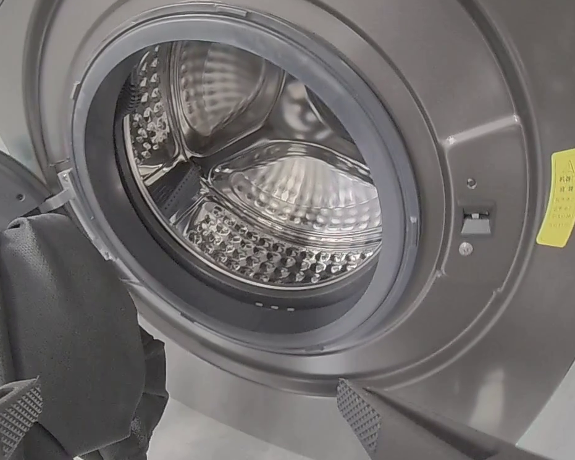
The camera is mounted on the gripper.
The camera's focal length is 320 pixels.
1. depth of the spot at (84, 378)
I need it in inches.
5.0
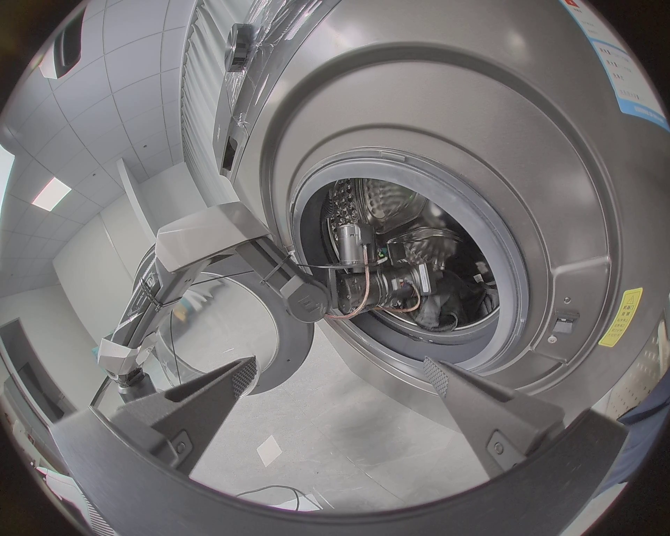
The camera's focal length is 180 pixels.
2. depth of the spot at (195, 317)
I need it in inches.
12.8
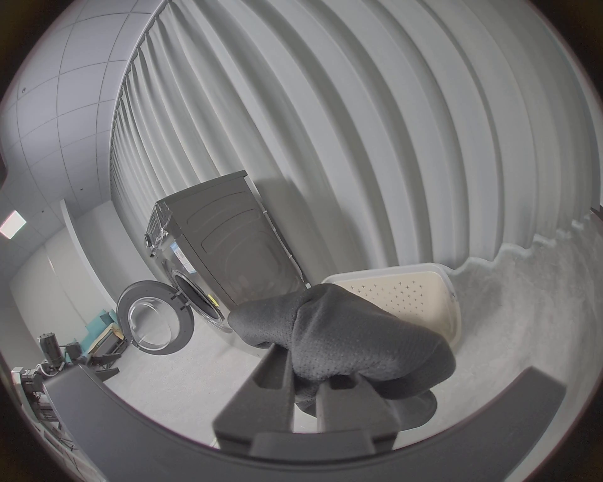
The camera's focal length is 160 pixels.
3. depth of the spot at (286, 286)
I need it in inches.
28.8
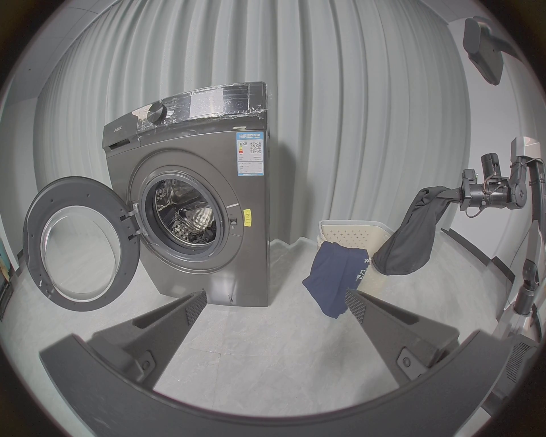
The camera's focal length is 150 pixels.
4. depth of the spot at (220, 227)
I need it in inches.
17.5
